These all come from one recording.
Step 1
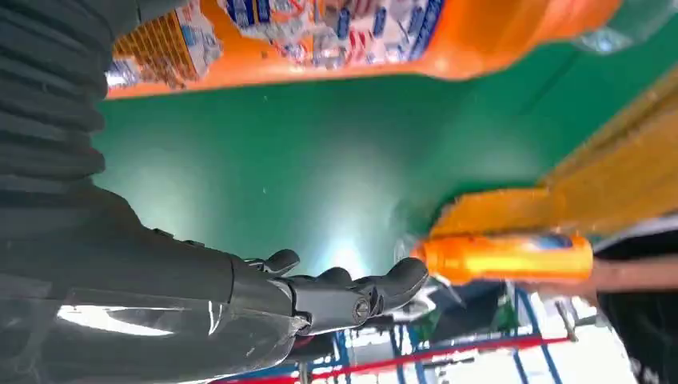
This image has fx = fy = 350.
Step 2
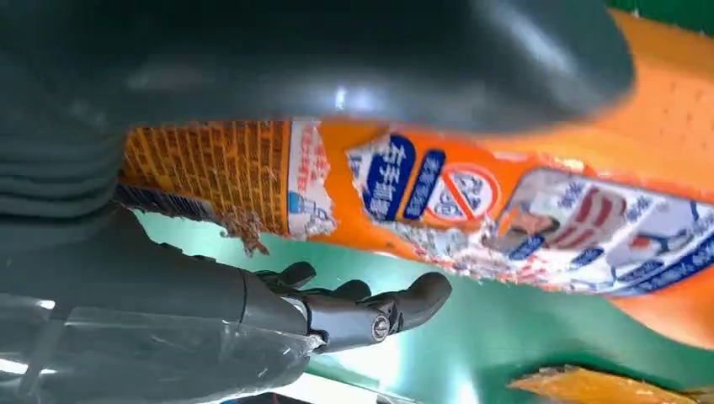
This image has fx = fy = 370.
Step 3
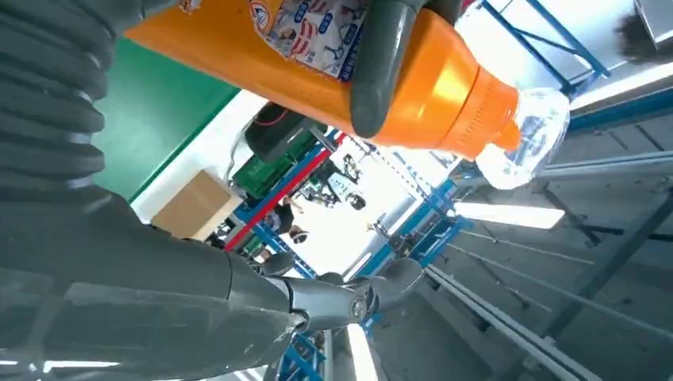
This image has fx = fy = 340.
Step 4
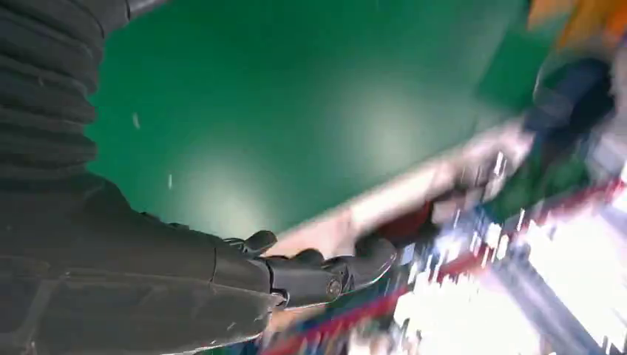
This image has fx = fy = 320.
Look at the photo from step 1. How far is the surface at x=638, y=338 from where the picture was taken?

Roughly 93.6 centimetres.

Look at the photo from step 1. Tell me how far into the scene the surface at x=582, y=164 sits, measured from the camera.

Depth: 38.4 centimetres.

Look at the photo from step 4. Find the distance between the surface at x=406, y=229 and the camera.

About 96.2 centimetres from the camera.

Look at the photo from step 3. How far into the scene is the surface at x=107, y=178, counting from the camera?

Looks like 64.4 centimetres.

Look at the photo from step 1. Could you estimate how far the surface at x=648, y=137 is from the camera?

The surface at x=648, y=137 sits about 34.8 centimetres away.

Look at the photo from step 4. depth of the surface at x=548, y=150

Maybe 79.2 centimetres.

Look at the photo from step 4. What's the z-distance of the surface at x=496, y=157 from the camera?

That's 90.8 centimetres.

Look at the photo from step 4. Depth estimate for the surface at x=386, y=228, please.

Its depth is about 96.6 centimetres.

